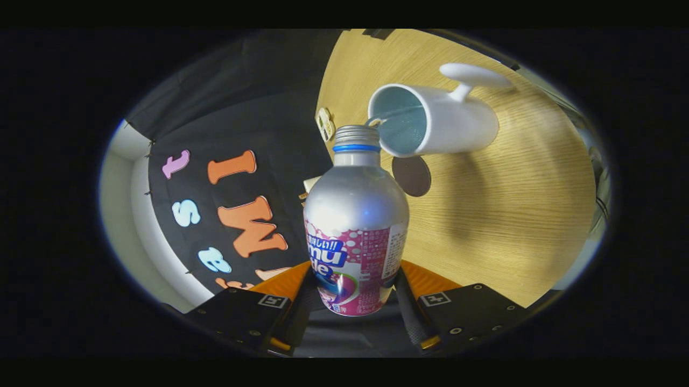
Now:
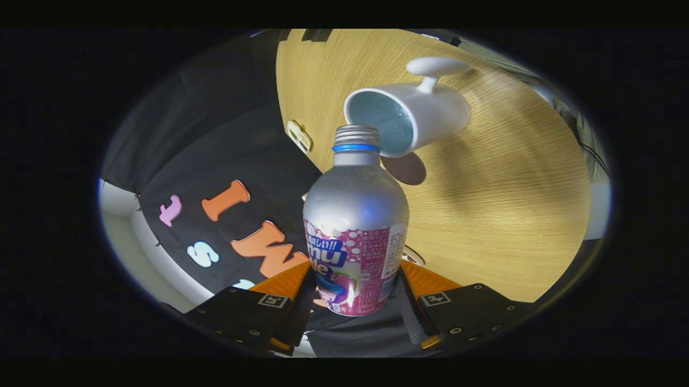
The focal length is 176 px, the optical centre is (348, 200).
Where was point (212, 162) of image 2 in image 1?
[235, 126]
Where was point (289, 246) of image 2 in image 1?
[273, 226]
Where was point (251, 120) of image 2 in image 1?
[287, 98]
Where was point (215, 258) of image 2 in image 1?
[196, 220]
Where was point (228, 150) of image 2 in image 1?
[254, 119]
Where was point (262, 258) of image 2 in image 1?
[241, 231]
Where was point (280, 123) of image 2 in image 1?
[313, 108]
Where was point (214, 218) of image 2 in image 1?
[213, 181]
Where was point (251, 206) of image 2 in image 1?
[253, 178]
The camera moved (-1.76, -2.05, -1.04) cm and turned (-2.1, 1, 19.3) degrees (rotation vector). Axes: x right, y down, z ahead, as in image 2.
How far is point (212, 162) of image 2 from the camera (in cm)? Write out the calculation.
In image 1: (235, 126)
Lens distortion: too large to triangulate
Estimated depth ≈ 57.1 cm
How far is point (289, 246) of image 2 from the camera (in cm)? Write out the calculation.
In image 1: (273, 226)
Lens distortion: too large to triangulate
Estimated depth ≈ 69.5 cm
